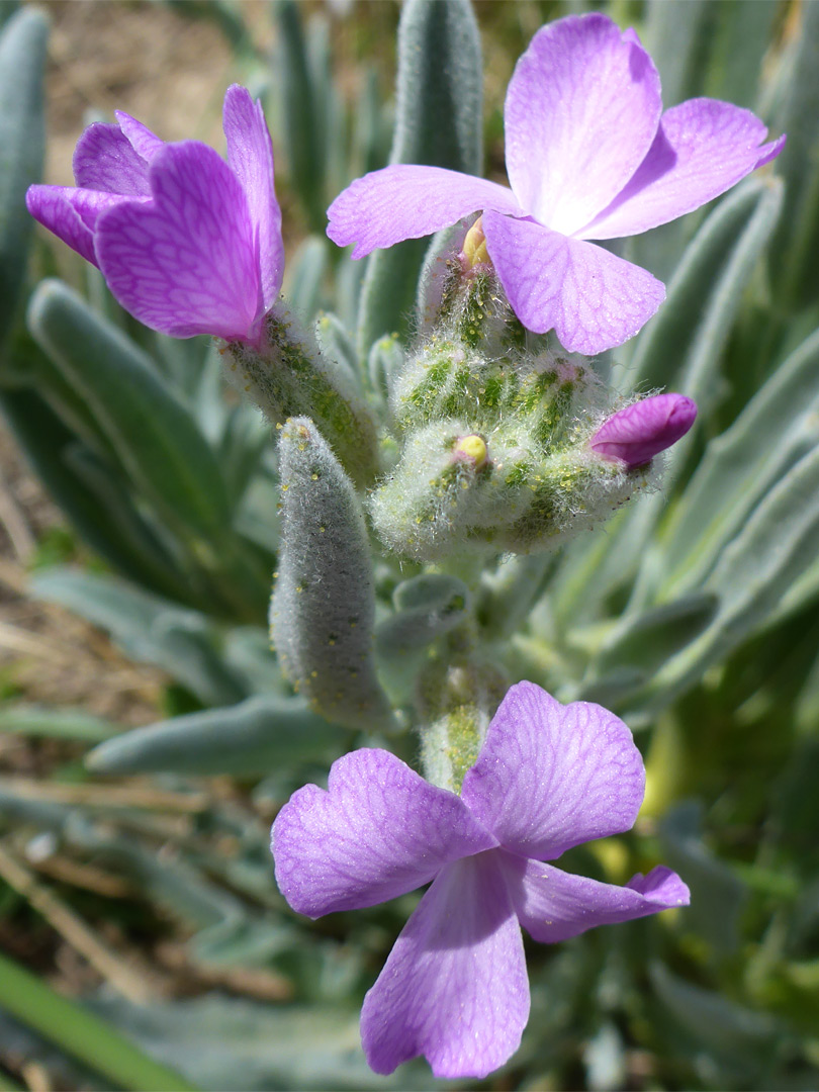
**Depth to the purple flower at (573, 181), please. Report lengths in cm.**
about 10.4 centimetres

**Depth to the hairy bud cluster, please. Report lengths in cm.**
about 9.8 centimetres

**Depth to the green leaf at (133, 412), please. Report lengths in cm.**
about 13.4 centimetres

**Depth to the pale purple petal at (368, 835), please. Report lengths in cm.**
about 9.0 centimetres

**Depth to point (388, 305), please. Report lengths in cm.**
about 12.5 centimetres

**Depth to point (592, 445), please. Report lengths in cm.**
about 9.5 centimetres

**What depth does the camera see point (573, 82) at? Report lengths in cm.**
about 10.6 centimetres

